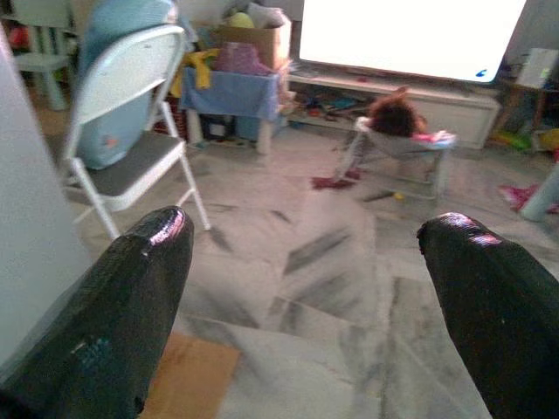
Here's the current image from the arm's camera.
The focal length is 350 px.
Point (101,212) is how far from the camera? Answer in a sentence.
The distance between the lens and point (101,212) is 0.837 metres.
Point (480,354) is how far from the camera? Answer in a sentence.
The distance between the lens and point (480,354) is 0.075 metres.
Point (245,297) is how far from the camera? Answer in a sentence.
The distance between the lens and point (245,297) is 1.084 metres.
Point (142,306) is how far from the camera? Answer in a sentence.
The distance between the lens and point (142,306) is 0.067 metres.
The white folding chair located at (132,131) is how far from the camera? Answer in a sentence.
The distance between the lens and the white folding chair located at (132,131) is 0.972 metres.
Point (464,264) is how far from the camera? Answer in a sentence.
The distance between the lens and point (464,264) is 0.080 metres.
